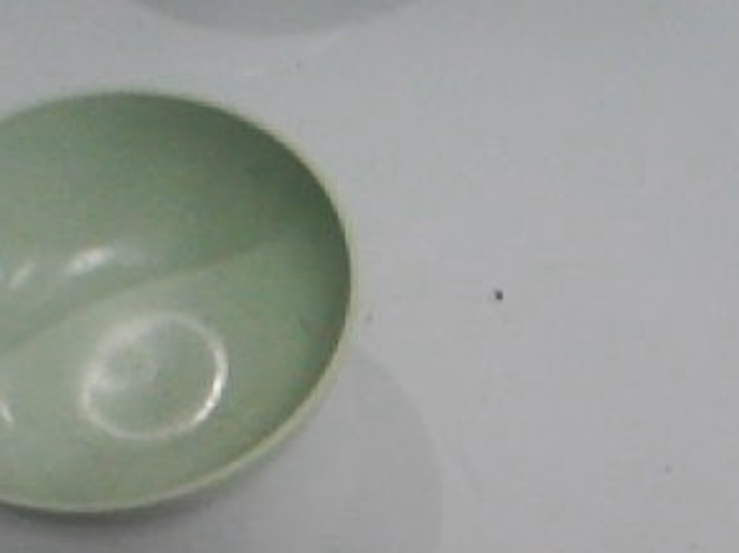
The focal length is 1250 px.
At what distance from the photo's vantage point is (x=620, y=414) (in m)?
0.38

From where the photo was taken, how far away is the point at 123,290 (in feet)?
1.34

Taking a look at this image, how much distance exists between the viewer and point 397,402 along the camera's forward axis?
0.39 meters

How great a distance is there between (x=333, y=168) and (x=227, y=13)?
0.263 ft

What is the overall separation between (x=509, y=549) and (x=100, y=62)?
0.23 meters

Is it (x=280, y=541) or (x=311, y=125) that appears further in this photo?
(x=311, y=125)

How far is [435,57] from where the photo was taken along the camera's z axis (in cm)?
46.1

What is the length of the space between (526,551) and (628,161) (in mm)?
150

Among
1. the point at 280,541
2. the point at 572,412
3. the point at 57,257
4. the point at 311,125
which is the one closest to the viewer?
the point at 280,541

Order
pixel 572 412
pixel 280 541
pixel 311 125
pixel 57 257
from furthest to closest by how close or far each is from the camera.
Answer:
pixel 311 125 > pixel 57 257 > pixel 572 412 > pixel 280 541

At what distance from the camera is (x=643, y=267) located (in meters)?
0.41

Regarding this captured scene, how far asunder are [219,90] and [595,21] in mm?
141

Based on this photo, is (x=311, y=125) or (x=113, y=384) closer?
(x=113, y=384)

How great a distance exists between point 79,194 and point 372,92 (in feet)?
0.37

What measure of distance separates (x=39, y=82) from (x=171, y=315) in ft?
0.35

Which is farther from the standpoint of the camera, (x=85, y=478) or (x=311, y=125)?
(x=311, y=125)

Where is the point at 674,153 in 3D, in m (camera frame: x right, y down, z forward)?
(0.106, -0.043, 0.439)

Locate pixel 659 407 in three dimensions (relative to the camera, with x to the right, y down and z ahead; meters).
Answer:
(0.090, 0.041, 0.386)

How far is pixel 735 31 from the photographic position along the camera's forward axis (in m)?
0.47

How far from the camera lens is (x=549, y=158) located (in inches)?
17.21

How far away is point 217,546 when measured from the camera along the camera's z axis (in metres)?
0.36

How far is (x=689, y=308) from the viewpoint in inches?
15.96

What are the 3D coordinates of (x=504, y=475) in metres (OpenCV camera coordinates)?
(0.041, 0.060, 0.373)
